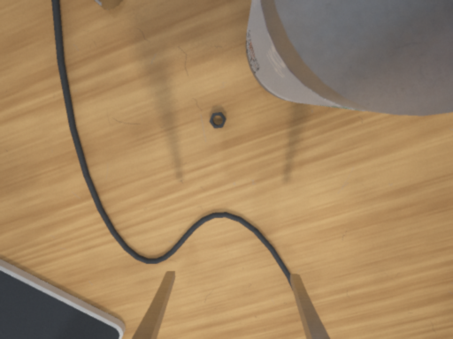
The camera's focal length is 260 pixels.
**Question:** How far am I from point (311, 185), measured at the fingertips in centimetres?
**Answer:** 8.2 centimeters.

**Question:** Which of the nut at (218, 125) and the phone at (48, 311) is closer to the fingertips?
**Answer:** The nut.

**Question:** Gripper vs point (333, 193) in the camera picture: move up or move down to point straight at it?
**Answer:** Up.

**Question:** Which vertical way does the arm shift, in its camera's picture, to aim straight at point (27, 102)?
**Answer:** Up.

**Question:** What's the approach distance from the fingertips to point (333, 193) in centimetres?
**Answer:** 5.0 centimeters.

**Question:** What side-to-side motion aligns the claw with point (333, 193) in centimetres?
**Answer:** Right by 7.0 centimeters.

**Question:** Let me know the depth of point (27, 102). (in centimetres)
**Answer:** 17.2 centimeters.

